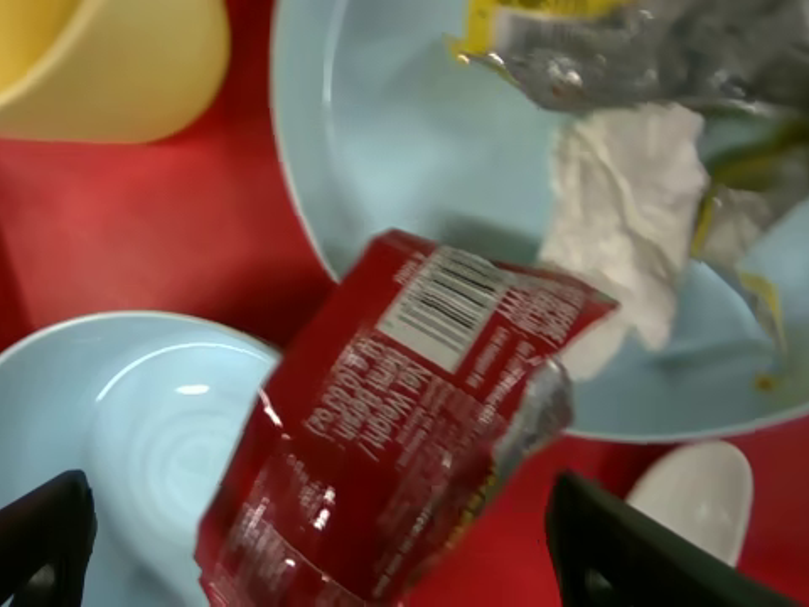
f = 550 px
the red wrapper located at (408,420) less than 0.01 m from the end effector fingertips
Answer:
No.
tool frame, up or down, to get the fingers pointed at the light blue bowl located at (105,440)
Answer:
Down.
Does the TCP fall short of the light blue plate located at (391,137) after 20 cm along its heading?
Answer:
No.
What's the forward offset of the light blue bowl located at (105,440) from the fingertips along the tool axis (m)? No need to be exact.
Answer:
0.07 m.
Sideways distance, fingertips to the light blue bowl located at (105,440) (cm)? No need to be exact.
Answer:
Left by 7 cm.
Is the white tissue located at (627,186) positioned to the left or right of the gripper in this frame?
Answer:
Right.
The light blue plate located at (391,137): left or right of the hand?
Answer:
Right.
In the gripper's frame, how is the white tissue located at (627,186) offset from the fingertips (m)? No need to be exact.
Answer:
Right by 0.06 m, up by 0.05 m, forward by 0.04 m.
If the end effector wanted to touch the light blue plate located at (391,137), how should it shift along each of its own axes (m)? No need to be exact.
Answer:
Right by 0.02 m, up by 0.05 m, forward by 0.09 m.
